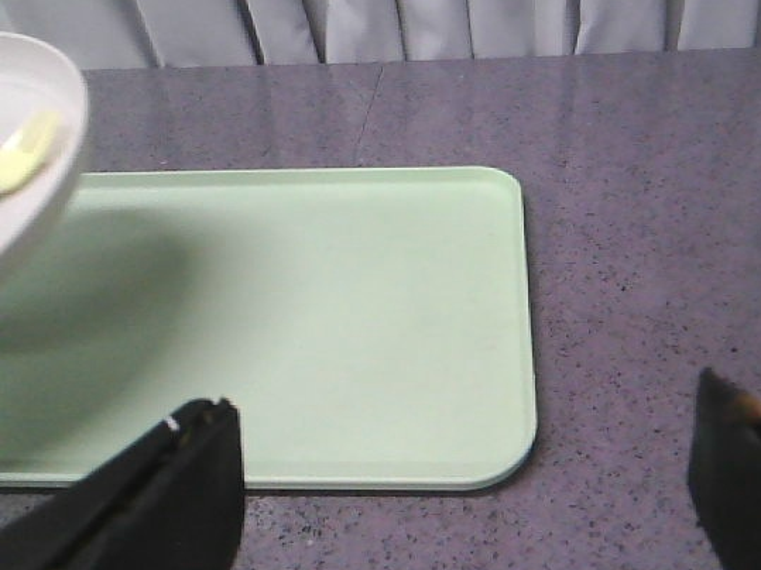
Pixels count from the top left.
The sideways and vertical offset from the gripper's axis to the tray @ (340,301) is 6.7 cm to the left and 9.8 cm down.
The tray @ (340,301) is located 29.8 cm from the end effector's fingertips.
